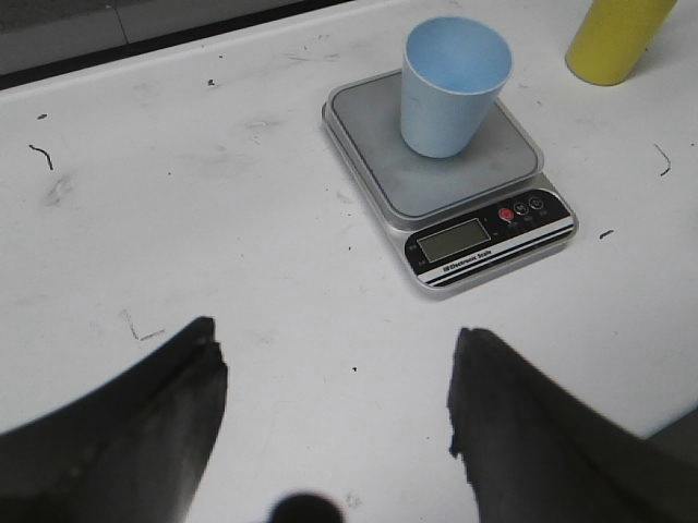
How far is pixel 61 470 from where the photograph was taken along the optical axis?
6.3cm

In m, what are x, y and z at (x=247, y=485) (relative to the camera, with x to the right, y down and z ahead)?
(-0.063, 0.152, 0.330)

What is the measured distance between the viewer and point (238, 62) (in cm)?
51.8

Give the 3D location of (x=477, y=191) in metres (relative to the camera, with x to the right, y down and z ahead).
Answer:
(0.098, -0.036, 0.413)

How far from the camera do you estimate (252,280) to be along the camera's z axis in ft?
1.31

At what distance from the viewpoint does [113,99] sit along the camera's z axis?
48.3cm

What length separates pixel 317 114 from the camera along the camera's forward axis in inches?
19.31

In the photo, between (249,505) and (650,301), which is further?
(650,301)

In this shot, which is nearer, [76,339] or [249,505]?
[249,505]

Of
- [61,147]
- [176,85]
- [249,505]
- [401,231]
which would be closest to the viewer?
[249,505]

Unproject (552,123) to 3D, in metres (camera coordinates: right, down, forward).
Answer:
(0.190, -0.107, 0.505)

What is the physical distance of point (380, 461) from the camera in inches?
13.48

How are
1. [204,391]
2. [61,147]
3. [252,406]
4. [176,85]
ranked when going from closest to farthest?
[204,391]
[252,406]
[61,147]
[176,85]

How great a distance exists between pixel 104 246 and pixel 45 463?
14.76 inches

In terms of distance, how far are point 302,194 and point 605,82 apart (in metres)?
0.33

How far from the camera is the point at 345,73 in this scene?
0.52 m

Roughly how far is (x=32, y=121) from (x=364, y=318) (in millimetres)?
334

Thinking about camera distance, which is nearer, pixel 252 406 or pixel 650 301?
pixel 252 406

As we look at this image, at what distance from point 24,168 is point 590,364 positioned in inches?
18.28

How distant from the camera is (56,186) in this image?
17.00 inches

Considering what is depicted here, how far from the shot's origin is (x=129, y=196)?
43.2cm

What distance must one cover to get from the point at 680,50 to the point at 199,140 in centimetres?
50.6

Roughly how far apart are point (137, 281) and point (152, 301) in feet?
0.07
